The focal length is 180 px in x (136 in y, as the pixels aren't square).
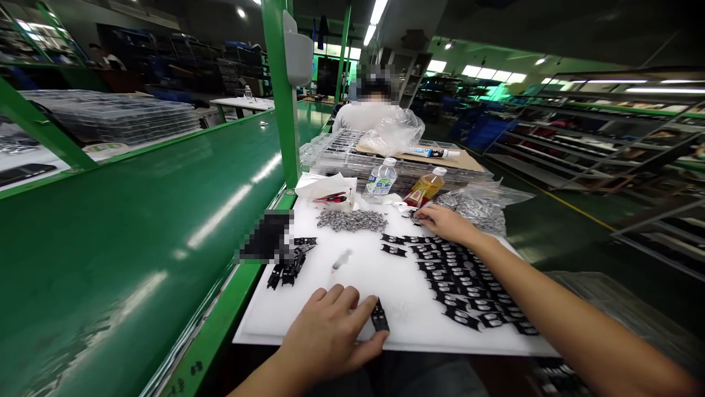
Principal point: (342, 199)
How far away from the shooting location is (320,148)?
585 millimetres

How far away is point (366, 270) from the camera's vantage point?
34.8cm

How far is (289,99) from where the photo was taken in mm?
367

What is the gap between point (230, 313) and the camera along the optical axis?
0.27 metres

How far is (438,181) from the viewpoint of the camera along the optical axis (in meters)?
0.49

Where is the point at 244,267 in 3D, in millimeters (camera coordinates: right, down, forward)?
(-188, 173, 337)

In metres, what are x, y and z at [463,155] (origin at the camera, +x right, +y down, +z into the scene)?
(0.440, -0.213, 0.637)

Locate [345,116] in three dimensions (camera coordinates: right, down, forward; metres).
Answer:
(0.024, -0.671, 1.070)

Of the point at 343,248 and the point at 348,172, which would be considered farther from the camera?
the point at 348,172

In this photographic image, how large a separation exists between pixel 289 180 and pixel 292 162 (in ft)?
0.24

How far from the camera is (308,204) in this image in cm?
49.3

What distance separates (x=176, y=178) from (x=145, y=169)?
19.0 centimetres

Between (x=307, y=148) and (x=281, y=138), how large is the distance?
223 mm

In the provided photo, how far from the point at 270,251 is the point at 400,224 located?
33.2 centimetres

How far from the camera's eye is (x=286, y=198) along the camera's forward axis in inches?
20.94

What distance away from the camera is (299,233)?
0.40 metres

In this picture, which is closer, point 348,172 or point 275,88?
point 275,88

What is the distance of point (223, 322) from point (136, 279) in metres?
2.16

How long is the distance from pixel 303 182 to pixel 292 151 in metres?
0.11

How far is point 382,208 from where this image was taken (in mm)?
525
